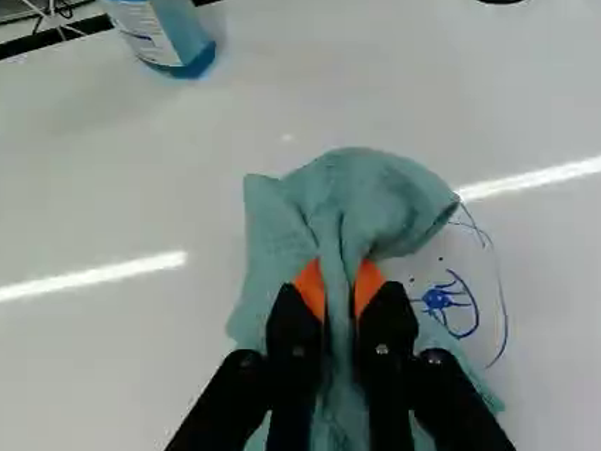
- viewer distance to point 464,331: 24 cm.
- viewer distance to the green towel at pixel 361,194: 19 cm.
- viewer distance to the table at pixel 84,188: 36 cm.
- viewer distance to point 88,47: 46 cm.
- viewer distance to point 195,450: 10 cm.
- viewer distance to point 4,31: 49 cm.
